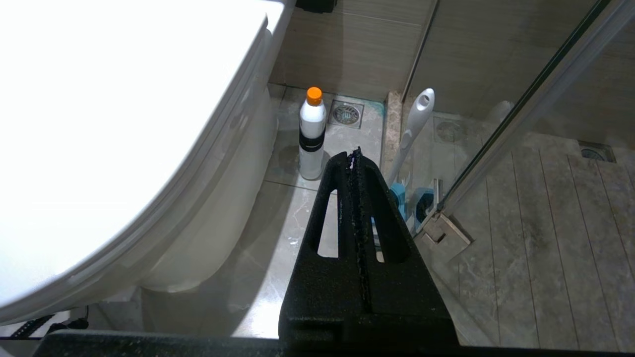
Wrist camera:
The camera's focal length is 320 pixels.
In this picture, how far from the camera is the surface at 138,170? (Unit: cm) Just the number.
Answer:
34.0
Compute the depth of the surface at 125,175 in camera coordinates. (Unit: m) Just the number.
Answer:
0.337
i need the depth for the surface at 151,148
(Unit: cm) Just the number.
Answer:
35.5
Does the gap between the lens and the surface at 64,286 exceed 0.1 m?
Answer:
yes
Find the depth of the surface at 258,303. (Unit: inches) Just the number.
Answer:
27.3
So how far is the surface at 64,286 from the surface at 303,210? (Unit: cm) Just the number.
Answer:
54.8
